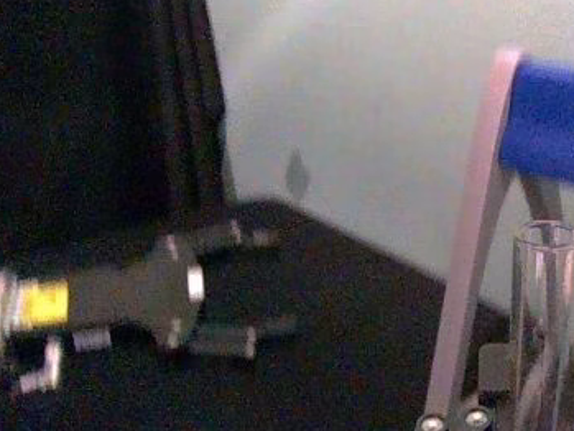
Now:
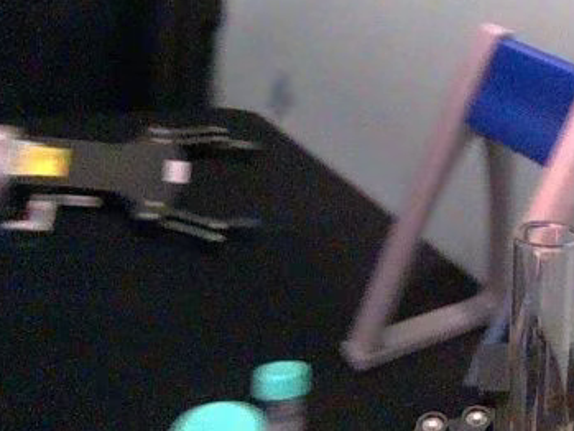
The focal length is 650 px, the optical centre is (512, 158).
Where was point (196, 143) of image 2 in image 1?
[211, 247]
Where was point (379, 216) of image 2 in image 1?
[428, 285]
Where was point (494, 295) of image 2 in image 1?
hidden
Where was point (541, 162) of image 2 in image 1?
out of view
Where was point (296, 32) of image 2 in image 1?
[301, 105]
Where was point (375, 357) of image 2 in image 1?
out of view
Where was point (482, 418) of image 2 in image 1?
on the gripper
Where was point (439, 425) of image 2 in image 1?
on the gripper
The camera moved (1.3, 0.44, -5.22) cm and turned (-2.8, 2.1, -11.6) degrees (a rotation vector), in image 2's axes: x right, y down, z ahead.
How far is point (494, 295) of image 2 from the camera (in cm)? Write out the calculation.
Match in image 1: hidden, so can't triangulate
Estimated depth ≈ 60.6 cm
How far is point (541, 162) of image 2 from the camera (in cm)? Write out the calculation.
Match in image 1: out of view, so can't triangulate
Estimated depth ≈ 42.5 cm
